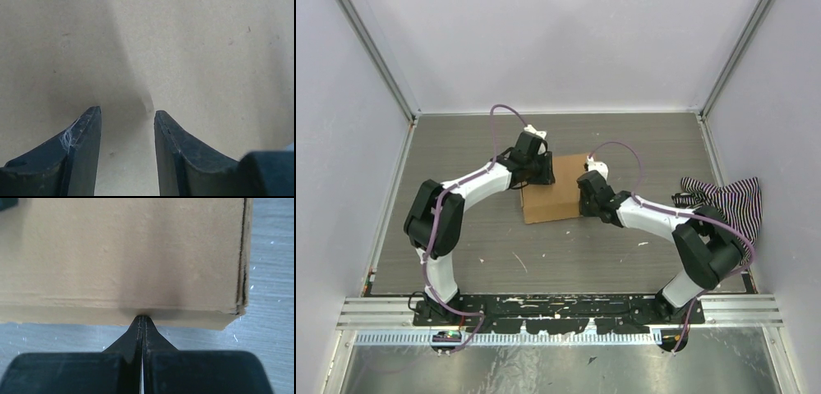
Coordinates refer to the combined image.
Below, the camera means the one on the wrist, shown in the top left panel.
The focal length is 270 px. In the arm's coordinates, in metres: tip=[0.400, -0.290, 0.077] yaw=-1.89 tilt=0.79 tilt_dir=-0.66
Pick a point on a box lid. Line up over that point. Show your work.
Box lid: at (135, 32)
Where the gripper would land: (118, 105)
Error right in the picture ≈ 0.012 m
Error up in the picture ≈ 0.044 m
Picture right, in the arm's axes = (cos(yaw), sin(yaw)) = (cos(-1.89), sin(-1.89)) = (-0.314, -0.949)
Picture up, in the arm's axes = (-sin(yaw), cos(yaw)) = (0.949, -0.314)
Move = error right × picture right + error up × picture up = 0.012 × (-0.314, -0.949) + 0.044 × (0.949, -0.314) = (0.038, -0.025) m
Goal = tip + move = (0.400, -0.290) + (0.038, -0.025) = (0.438, -0.315) m
Length of the move = √(0.038² + (-0.025)²) = 0.045 m
Lined up to begin with (within 0.02 m)? 0.045 ≥ 0.02, so no
